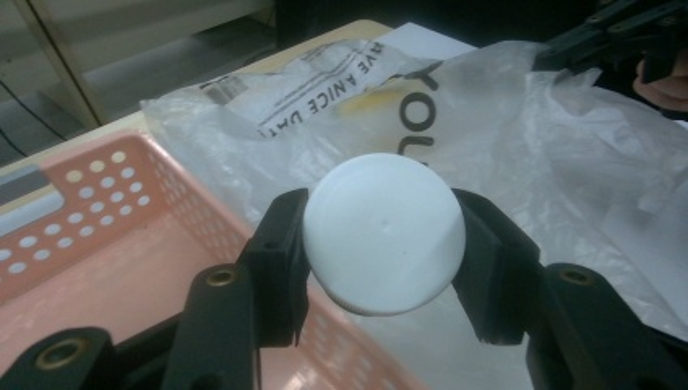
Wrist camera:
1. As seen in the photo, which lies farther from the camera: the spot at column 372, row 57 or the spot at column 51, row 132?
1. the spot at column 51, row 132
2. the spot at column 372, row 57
1. the spot at column 51, row 132
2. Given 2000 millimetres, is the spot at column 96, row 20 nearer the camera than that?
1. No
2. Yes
2. Yes
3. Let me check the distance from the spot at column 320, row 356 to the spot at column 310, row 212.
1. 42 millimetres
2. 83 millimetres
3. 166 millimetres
3. 166 millimetres
